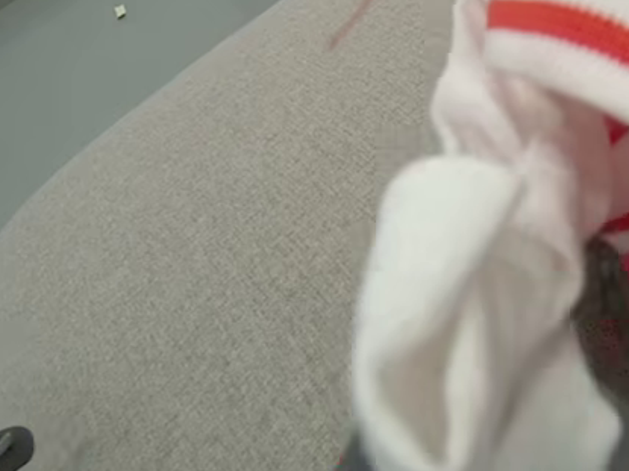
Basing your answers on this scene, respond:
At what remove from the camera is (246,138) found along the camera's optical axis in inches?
13.94

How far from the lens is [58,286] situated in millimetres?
349

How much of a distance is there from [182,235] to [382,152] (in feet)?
0.29

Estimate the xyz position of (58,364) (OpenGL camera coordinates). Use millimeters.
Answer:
(-89, -45, -313)

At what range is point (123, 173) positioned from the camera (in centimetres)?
39.1

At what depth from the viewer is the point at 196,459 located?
243 mm

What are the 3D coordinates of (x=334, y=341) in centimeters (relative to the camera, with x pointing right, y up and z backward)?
(0.7, -3.2, -23.9)

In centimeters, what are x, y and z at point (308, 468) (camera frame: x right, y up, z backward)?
(0.0, -6.2, -21.6)

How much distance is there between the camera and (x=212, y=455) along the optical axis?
0.24 m

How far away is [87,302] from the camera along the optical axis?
330 millimetres

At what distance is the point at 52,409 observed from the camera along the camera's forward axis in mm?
297

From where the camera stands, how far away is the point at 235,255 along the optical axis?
0.30 m

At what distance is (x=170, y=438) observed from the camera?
256mm
